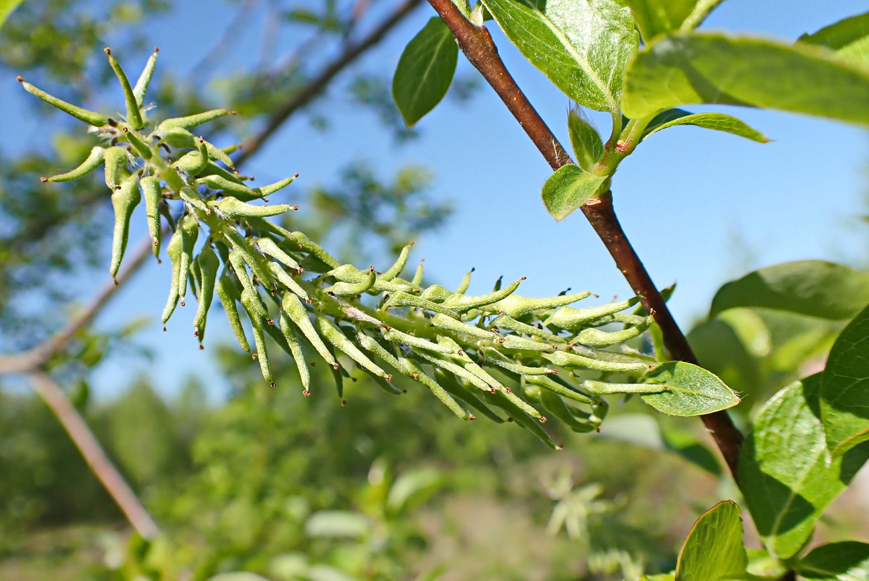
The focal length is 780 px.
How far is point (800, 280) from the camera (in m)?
0.08
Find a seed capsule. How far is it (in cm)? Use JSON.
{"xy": [595, 363], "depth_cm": 6.2}
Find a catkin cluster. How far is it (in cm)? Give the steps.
Pixel: (331, 288)
Opposite edges: (18, 79), (657, 392)
Size in pixels = √((657 − 18)² + (392 − 79)²) = 712 px
Actual size ≈ 6.0 cm
Depth = focal length × actual size ÷ size in pixels = 780 × 6.0 ÷ 712 = 6.6 cm
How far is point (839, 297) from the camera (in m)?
0.09
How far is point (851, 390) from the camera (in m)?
0.07
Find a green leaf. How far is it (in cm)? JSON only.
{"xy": [704, 123], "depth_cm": 6.4}
